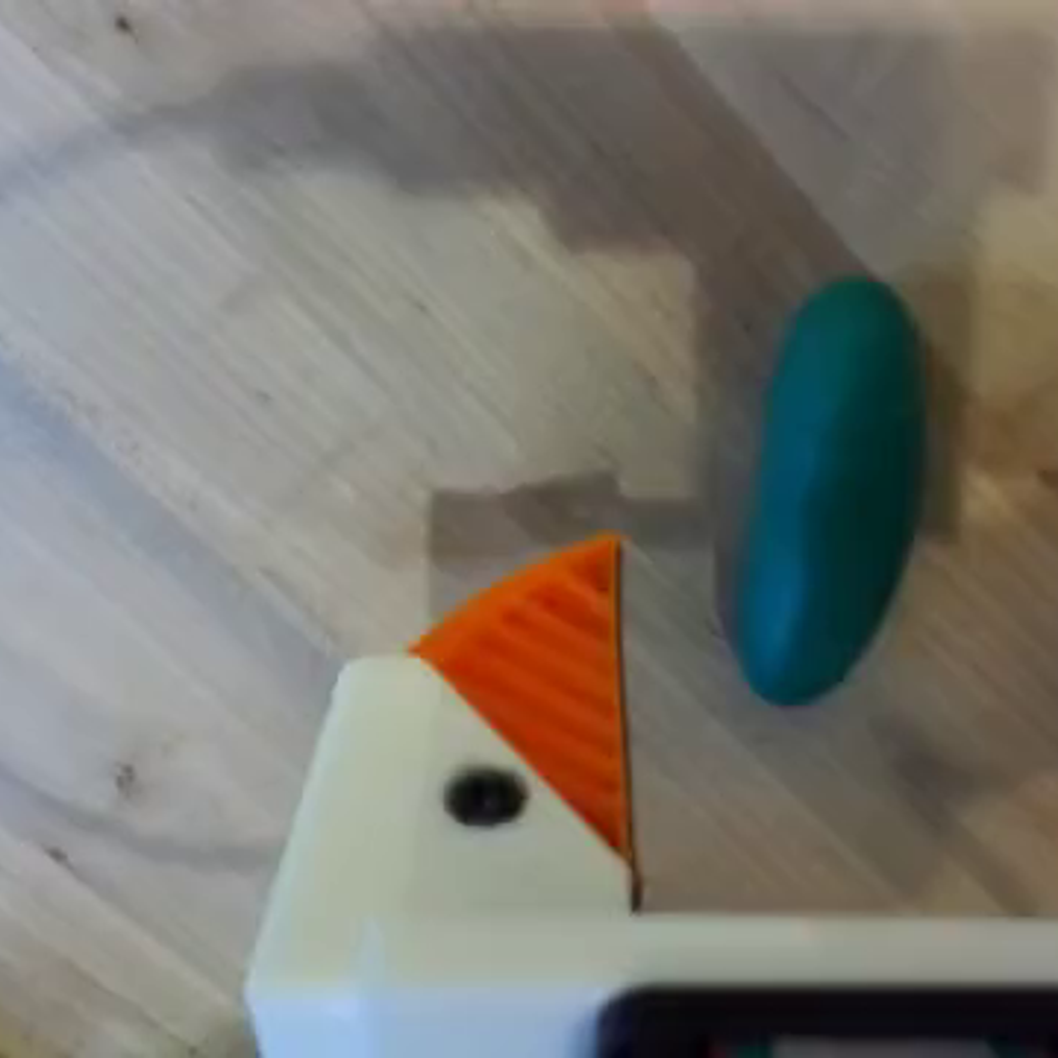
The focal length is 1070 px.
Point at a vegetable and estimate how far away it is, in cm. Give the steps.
Position in the image: (836, 486)
Opposite edges: (785, 703), (881, 282)
Span in the image = √((881 - 785)² + (703 - 282)²) = 432 px
Real span ≈ 8.7 cm
Distance from the camera = focal length · real span / span in the image = 1070 · 8.7 / 432 = 21.5 cm
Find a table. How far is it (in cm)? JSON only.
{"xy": [136, 442], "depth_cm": 22.5}
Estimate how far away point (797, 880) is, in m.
0.263
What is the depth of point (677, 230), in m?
0.219
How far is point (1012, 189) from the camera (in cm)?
22.0
